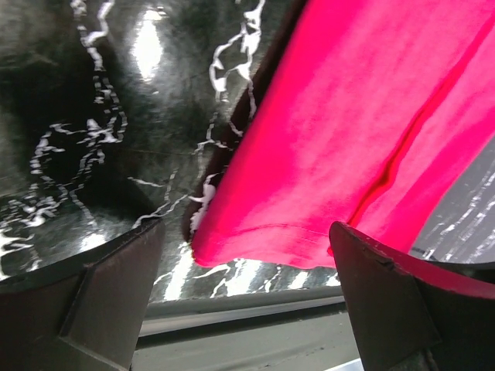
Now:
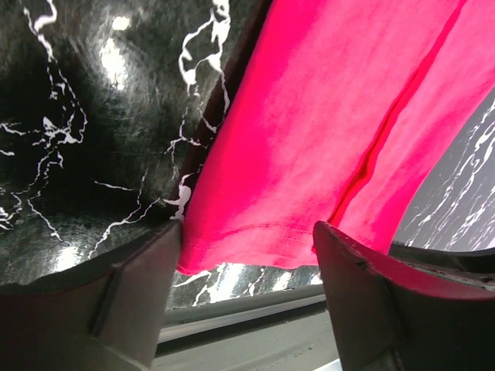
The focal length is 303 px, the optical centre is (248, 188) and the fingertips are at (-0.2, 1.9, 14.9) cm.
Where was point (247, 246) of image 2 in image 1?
[265, 244]
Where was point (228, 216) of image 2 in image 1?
[247, 214]
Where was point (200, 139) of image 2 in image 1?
[227, 142]
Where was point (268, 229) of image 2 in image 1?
[286, 229]
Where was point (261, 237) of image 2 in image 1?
[278, 236]
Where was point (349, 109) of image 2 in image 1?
[373, 117]
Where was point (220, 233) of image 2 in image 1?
[238, 229]
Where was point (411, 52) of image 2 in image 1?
[439, 63]
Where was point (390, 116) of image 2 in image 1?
[415, 125]
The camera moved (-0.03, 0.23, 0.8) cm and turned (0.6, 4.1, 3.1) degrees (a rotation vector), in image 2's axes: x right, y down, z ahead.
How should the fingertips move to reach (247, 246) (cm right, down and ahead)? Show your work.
Match in image 1: (265, 244)
Lens distortion: small
Without the rotation = (265, 244) rotated by (-0.6, -4.1, -3.1) degrees = (246, 247)
Shift in x = 246 - 247 = -1 px, too small to triangulate
Estimated depth ≈ 17.8 cm
Right of the camera = (x - centre x) * depth / focal length = (247 - 248) * 17.8 / 303 = -0.1 cm
Down from the camera = (y - centre y) * depth / focal length = (246 - 188) * 17.8 / 303 = 3.4 cm
From the fingertips = (right, down, depth) - fingertips = (-0.1, 3.4, 17.8) - (-0.2, 1.9, 14.9) = (0.1, 1.5, 2.9) cm
Between the fingers? no
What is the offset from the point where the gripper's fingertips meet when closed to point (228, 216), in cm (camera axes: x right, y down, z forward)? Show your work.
Match in image 1: (247, 214)
Lens distortion: small
Without the rotation = (247, 214) rotated by (-0.6, -4.1, -3.1) degrees = (227, 218)
Shift in y = 218 - 216 = 2 px, too small to triangulate
Estimated depth ≈ 15.0 cm
Right of the camera = (x - centre x) * depth / focal length = (228 - 248) * 15.0 / 303 = -1.0 cm
Down from the camera = (y - centre y) * depth / focal length = (216 - 188) * 15.0 / 303 = 1.4 cm
From the fingertips = (right, down, depth) - fingertips = (-1.0, 1.4, 15.0) - (-0.2, 1.9, 14.9) = (-0.8, -0.5, 0.1) cm
Between the fingers? yes
